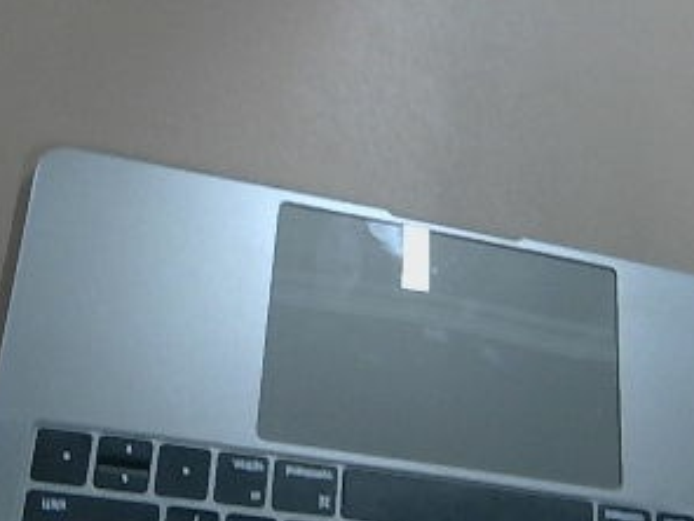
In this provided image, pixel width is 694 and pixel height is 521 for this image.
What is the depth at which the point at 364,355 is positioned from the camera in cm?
38.0

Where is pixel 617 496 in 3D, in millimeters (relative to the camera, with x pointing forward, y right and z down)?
(396, 97, 84)

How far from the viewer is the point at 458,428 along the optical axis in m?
0.38

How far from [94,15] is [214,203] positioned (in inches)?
3.34

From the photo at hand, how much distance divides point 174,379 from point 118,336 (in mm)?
23

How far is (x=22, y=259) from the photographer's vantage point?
0.35m

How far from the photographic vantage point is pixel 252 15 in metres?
0.42

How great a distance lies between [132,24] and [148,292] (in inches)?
4.13

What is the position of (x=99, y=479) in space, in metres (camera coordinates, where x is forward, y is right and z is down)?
(0.338, -0.077, 0.068)

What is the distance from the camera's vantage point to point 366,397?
37.5cm

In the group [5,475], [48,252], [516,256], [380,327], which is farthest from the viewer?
[516,256]

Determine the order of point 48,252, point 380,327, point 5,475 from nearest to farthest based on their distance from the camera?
1. point 5,475
2. point 48,252
3. point 380,327

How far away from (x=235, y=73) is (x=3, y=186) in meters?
0.10

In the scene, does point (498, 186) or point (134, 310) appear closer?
point (134, 310)

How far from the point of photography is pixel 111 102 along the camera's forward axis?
386 mm

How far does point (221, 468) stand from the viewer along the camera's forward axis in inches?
13.81

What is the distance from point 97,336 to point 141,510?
2.24 inches

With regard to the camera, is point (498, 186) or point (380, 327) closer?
point (380, 327)

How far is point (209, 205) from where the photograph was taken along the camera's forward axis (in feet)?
1.24

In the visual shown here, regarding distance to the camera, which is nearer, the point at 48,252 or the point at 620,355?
the point at 48,252

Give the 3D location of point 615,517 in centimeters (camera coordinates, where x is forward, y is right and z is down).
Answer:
(39.3, 9.5, 9.1)

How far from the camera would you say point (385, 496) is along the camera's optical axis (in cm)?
36.6

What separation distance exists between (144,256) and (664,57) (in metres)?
0.25
